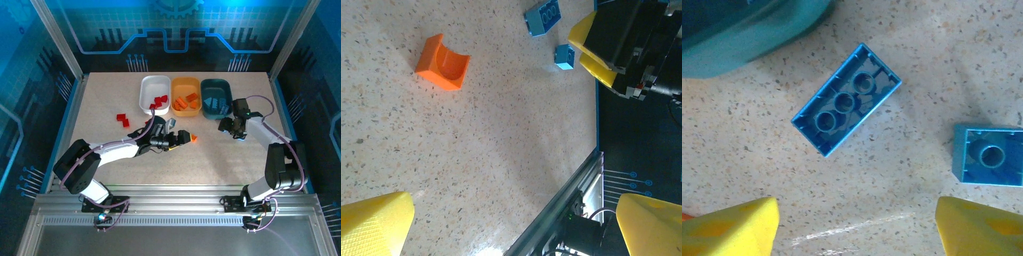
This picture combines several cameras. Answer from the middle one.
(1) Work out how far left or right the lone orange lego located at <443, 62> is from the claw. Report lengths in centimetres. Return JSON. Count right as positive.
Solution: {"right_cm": -5.7}
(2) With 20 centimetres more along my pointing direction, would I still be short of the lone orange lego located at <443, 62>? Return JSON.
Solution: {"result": false}
